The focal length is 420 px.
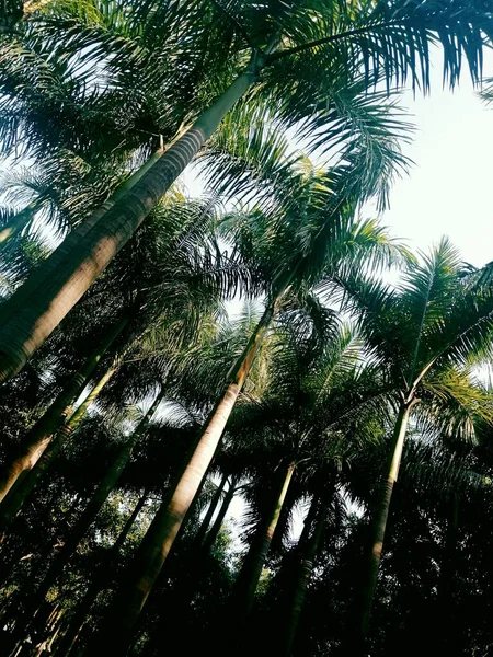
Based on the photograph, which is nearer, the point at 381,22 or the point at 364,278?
the point at 381,22

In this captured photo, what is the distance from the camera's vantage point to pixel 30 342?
2.26m

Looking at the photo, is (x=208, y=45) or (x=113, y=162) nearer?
(x=208, y=45)

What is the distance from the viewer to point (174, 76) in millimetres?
4980

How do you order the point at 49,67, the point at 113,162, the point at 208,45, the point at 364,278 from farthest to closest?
the point at 364,278
the point at 113,162
the point at 49,67
the point at 208,45

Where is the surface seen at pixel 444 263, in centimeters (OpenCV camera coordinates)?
(377, -124, 806)

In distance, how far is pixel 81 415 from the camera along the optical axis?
8914 mm

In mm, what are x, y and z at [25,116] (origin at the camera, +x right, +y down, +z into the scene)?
(-3177, -3051, 6090)

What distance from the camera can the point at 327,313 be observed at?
24.5 ft

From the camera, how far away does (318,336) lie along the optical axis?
25.2 ft

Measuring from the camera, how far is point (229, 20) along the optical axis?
400cm

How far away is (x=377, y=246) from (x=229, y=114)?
369 centimetres

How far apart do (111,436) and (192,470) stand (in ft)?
46.3

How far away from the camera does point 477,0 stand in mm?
3139

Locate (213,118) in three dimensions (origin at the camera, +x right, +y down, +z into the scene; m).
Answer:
(-0.30, -1.90, 3.84)

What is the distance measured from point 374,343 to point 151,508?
54.6 ft

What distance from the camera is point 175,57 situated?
4762 mm

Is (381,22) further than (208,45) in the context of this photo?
No

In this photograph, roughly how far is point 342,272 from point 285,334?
65.2 inches

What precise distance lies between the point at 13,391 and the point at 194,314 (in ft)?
35.7

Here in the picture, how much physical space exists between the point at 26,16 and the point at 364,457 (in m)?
10.8

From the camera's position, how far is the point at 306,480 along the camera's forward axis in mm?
11719

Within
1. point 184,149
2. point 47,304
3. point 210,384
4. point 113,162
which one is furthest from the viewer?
point 210,384
